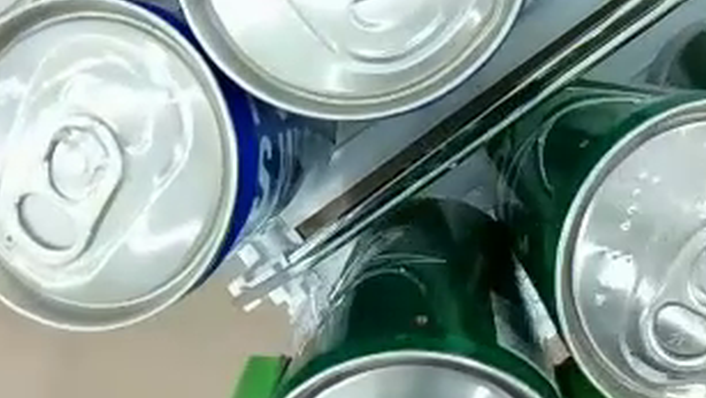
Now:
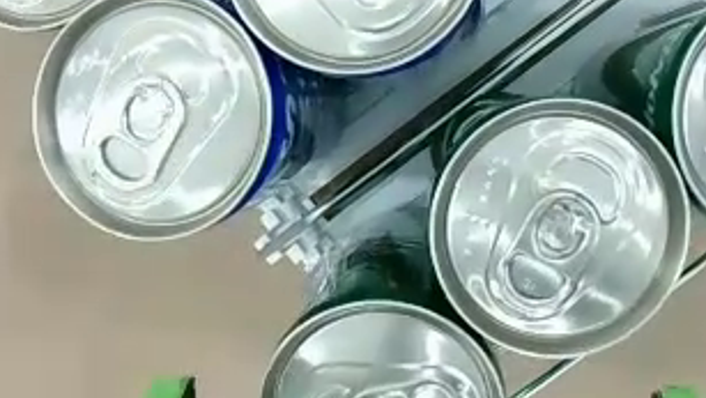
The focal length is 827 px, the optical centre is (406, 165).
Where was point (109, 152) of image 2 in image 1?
[27, 213]
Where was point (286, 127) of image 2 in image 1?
[257, 183]
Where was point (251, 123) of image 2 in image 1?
[211, 177]
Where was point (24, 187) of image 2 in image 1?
out of view
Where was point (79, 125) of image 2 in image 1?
out of view
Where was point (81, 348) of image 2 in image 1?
[39, 388]
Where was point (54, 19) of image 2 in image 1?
out of view
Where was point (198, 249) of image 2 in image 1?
hidden
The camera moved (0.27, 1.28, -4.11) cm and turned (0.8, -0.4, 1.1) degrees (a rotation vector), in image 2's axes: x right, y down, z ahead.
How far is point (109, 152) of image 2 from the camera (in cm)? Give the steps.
Same point in image 1: (27, 213)
Lens distortion: too large to triangulate
Estimated depth ≈ 16.2 cm
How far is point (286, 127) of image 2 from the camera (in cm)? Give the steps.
Same point in image 1: (257, 183)
Lens distortion: small
Without the rotation = (257, 183) rotated by (-0.8, 0.4, -1.1) degrees = (263, 197)
Disparity in y = 197 - 127 = 70 px
Pixels from centre = 197 - 165 = 32 px
Depth = (focal length * move down - pixels from centre * move ahead) / disparity = (827 * 1.28 - 32 * (-4.11)) / 70 = (1058.56 - (-131.52)) / 70 = 1190.08 / 70 = 17.0 cm
